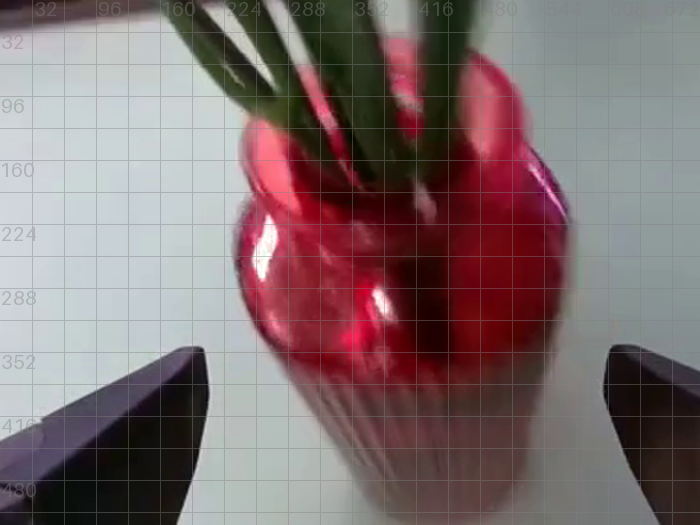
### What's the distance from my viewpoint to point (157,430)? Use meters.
0.085 m

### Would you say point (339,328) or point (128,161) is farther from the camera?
point (128,161)

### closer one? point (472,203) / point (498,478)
point (472,203)

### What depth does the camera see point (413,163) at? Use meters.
0.081 m

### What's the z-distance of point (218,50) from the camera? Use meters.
0.082 m

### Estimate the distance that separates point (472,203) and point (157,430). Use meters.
0.055 m

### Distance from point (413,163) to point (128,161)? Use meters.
0.206 m

